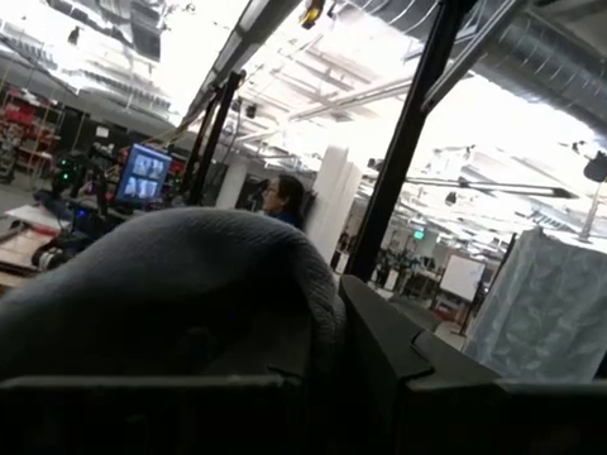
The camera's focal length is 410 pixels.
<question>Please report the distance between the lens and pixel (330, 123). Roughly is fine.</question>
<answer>213 inches</answer>
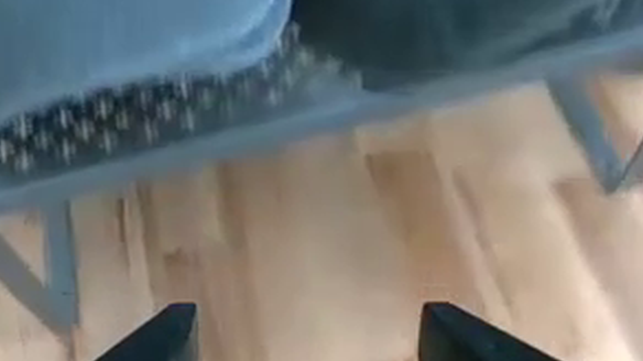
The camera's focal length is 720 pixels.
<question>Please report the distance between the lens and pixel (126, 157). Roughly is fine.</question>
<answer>10 inches</answer>
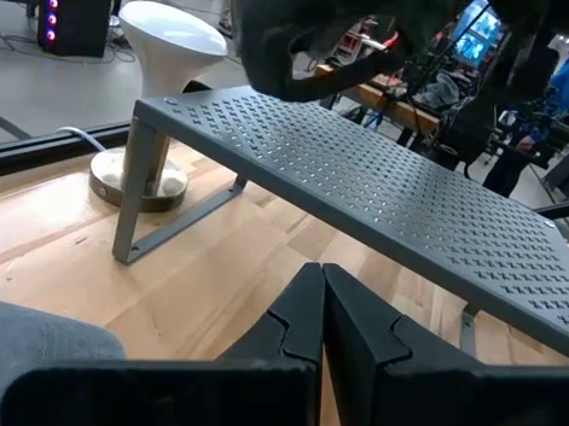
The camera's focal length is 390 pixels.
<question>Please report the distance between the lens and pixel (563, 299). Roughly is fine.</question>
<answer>9 inches</answer>
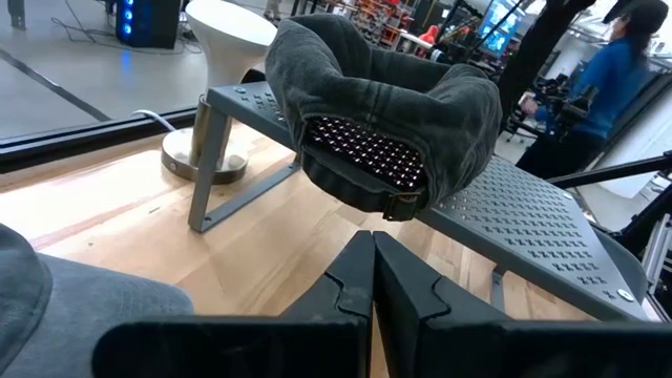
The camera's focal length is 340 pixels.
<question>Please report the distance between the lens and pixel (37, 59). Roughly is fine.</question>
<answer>89 inches</answer>
